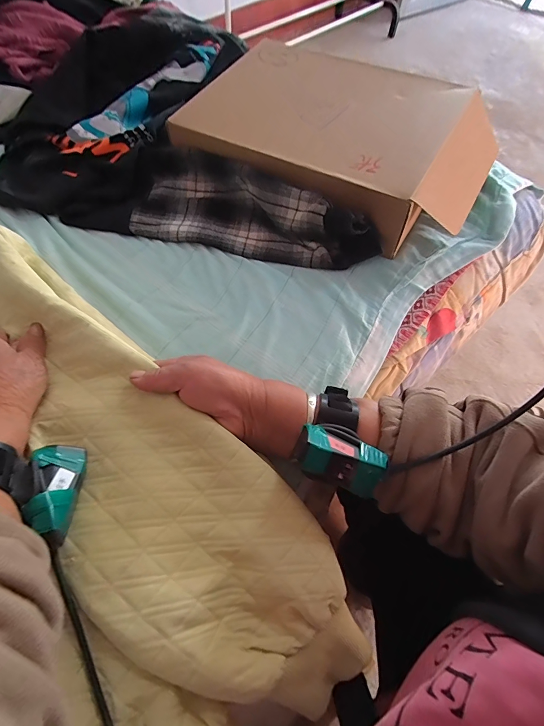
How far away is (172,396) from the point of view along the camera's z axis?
31.1 cm

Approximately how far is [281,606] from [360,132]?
515mm

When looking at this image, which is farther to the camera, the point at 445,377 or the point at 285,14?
the point at 285,14

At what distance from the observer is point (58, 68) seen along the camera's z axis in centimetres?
61.9

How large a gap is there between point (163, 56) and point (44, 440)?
0.673 metres

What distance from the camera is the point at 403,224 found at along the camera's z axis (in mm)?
412

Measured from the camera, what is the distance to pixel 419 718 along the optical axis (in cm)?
19.7

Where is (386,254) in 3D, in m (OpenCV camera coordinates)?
(0.148, -0.139, 0.454)

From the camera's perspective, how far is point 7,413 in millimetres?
271

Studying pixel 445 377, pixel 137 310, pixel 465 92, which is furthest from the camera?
pixel 445 377

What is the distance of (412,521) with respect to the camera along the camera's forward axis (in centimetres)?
31.2

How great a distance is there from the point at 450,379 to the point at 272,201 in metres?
0.703

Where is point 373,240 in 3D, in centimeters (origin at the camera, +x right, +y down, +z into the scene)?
(12.4, -15.0, 43.0)

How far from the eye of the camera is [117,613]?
0.800 ft

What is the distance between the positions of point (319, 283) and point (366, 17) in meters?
2.139

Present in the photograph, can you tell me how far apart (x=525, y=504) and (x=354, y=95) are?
51.9 cm

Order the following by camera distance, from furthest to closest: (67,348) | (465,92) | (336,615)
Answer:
(465,92)
(67,348)
(336,615)

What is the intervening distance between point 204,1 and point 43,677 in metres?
2.142

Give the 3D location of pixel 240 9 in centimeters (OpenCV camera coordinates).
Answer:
(-16.3, -183.6, 183.2)

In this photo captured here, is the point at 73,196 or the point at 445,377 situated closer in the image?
the point at 73,196

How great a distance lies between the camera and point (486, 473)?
268mm

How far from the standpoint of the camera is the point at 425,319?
43.6cm

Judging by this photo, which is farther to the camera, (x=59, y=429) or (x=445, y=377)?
(x=445, y=377)
